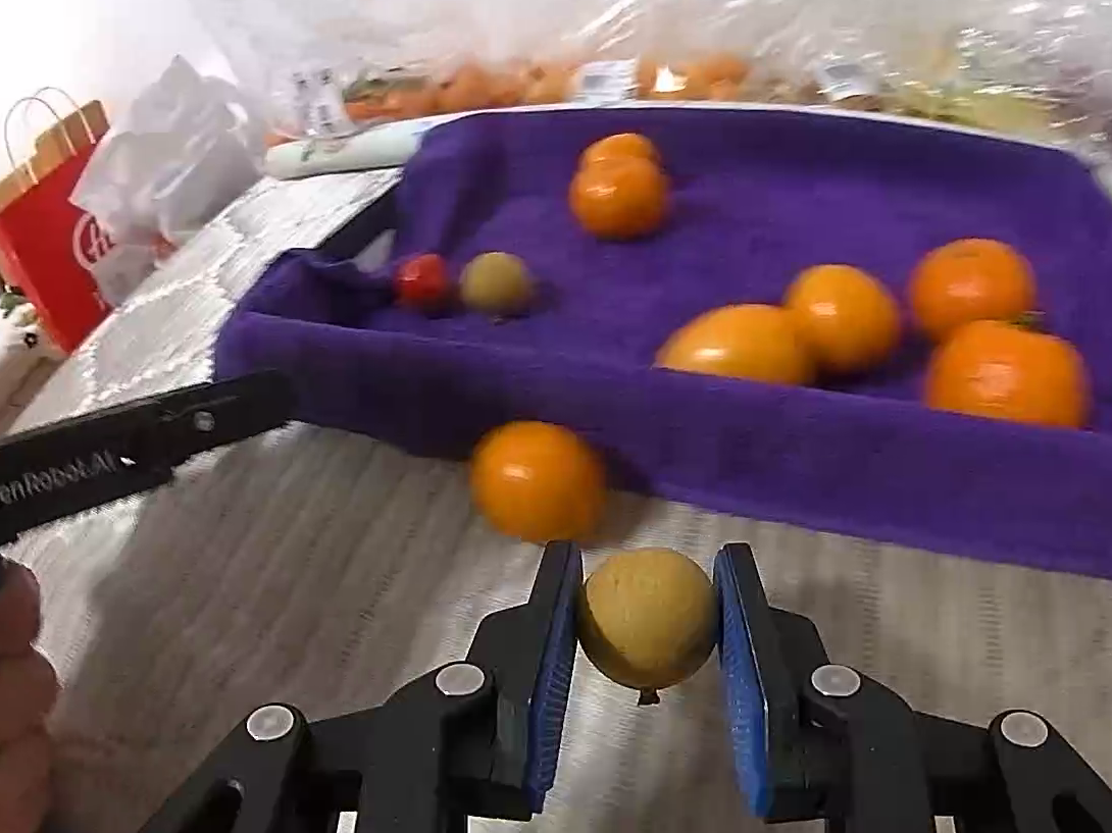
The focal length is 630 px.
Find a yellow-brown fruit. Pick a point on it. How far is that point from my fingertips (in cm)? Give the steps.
Where the fingertips would meet: pixel (653, 574), depth ≈ 12.9 cm
Yellow-brown fruit: pixel (649, 617), depth ≈ 10.1 cm
Forward = object depth - fingertip depth = 10.1 - 12.9 = -2.8 cm
Right of the fingertips ≈ -0.1 cm
Down from the fingertips ≈ 0.0 cm
Straight-line distance = √(forward² + right² + down²) = √((-2.8)² + (-0.1)² + 0.0²) = 2.8 cm
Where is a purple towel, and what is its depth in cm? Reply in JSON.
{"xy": [798, 197], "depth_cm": 28.5}
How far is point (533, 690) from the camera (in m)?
0.078
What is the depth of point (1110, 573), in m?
0.131
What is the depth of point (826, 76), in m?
0.327
